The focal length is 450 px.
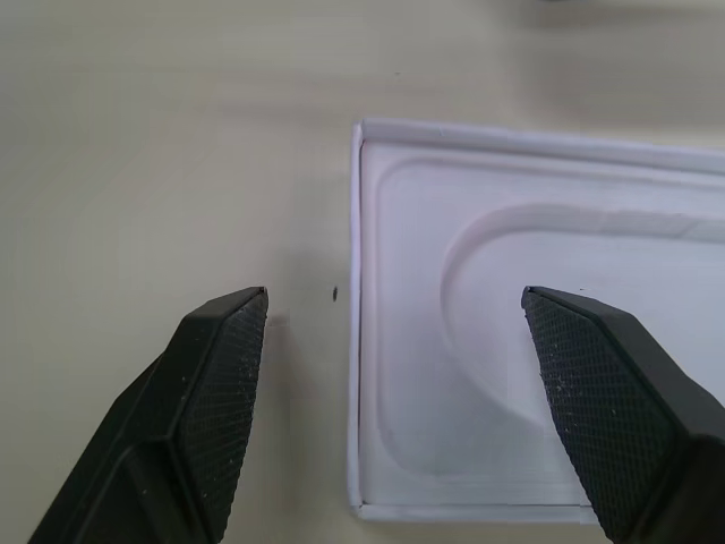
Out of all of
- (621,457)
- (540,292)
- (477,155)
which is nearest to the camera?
(621,457)

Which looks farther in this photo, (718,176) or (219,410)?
(718,176)

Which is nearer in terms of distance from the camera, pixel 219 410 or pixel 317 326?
pixel 219 410

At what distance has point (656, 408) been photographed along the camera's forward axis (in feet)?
0.194

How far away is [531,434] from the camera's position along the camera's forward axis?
9.3 centimetres

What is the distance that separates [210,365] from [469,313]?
6.6 cm

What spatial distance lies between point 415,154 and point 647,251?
7.4cm

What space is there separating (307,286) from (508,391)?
54 millimetres

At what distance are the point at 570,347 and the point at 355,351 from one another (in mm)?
45

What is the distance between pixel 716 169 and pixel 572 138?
1.78 inches

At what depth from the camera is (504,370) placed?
4.13 inches

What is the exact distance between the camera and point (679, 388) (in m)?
0.060

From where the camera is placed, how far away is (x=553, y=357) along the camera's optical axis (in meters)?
0.087

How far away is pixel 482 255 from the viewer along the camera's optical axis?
11.7 cm

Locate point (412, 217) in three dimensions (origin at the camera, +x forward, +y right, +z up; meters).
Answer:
(0.115, 0.014, 0.014)

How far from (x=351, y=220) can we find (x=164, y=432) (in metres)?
0.073

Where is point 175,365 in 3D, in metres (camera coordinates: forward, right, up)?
(0.064, -0.026, -0.014)

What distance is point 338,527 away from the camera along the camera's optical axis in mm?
90

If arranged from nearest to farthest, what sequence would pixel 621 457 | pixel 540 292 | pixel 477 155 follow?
pixel 621 457, pixel 540 292, pixel 477 155

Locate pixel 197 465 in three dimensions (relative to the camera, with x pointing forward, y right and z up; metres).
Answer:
(0.061, -0.022, -0.027)

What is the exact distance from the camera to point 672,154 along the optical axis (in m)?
0.126

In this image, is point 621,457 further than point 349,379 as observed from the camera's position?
No

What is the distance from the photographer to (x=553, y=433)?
0.307 feet
